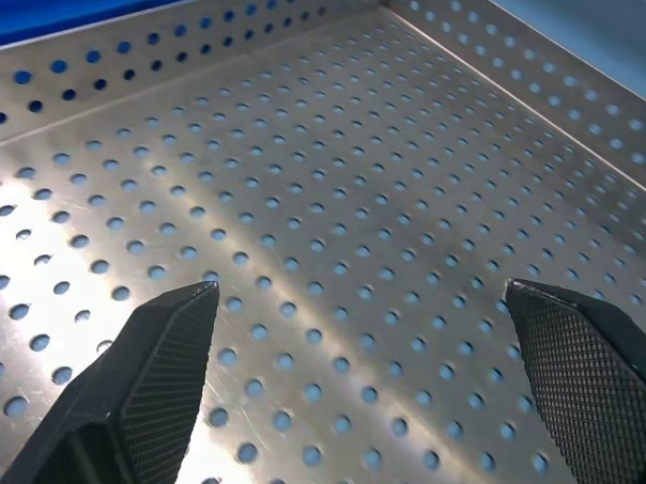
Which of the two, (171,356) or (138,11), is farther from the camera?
(138,11)

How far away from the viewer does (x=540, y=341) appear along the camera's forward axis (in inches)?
3.47

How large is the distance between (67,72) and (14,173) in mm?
55

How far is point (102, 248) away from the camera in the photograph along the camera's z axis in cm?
17.9

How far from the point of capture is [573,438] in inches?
3.02

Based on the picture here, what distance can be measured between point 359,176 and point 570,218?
5.24 inches

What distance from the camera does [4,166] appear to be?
192 millimetres

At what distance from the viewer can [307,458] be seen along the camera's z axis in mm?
152

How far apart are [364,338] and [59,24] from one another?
206mm

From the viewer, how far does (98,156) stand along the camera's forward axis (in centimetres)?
20.6

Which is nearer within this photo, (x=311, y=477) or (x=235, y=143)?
(x=311, y=477)

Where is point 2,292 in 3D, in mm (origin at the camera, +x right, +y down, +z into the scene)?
(-125, 20, 160)

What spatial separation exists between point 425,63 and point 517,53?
6.3 centimetres

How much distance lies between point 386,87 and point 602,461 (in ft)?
0.862

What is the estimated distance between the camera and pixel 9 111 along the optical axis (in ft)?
0.633

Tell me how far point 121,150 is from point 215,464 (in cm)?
15.5

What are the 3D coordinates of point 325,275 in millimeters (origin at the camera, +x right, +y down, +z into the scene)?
(1, 15, 197)

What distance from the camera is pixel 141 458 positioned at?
62 mm

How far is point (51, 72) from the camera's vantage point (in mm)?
195

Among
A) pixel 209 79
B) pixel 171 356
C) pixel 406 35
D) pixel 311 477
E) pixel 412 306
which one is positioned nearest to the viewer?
pixel 171 356

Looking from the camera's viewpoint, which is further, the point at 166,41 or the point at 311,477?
the point at 166,41

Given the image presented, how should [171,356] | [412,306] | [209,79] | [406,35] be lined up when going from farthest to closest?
[406,35] > [209,79] > [412,306] > [171,356]

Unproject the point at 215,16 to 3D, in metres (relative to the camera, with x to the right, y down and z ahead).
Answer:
(-0.062, -0.129, 0.240)
